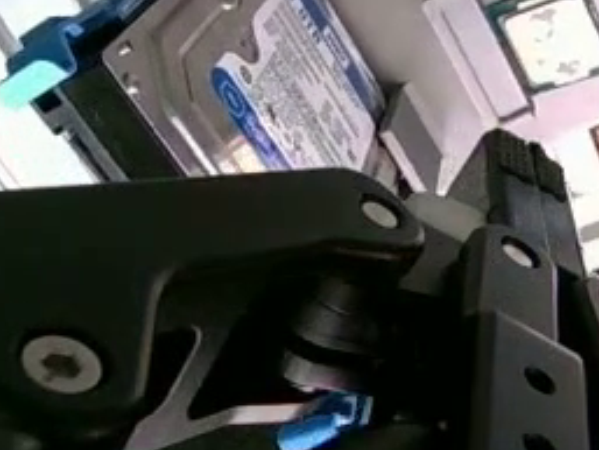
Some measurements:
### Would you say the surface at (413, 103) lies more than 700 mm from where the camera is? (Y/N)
N

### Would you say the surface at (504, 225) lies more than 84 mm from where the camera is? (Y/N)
Y

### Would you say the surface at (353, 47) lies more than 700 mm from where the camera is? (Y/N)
N

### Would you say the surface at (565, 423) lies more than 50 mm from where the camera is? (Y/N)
Y

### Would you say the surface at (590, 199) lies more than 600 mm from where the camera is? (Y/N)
N

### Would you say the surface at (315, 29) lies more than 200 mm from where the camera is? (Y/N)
Y

